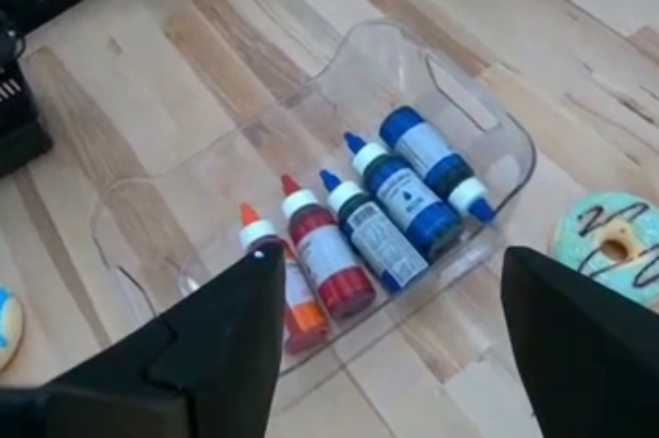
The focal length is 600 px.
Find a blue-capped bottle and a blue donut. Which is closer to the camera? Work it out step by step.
Blue-capped bottle: at (410, 135), depth ≈ 46.1 cm
Blue donut: at (617, 241), depth ≈ 40.4 cm
Comparison: 40.4 < 46.1
Closer: blue donut
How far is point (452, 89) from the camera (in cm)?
42.0
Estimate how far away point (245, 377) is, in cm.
7.9
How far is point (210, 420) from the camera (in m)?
0.066
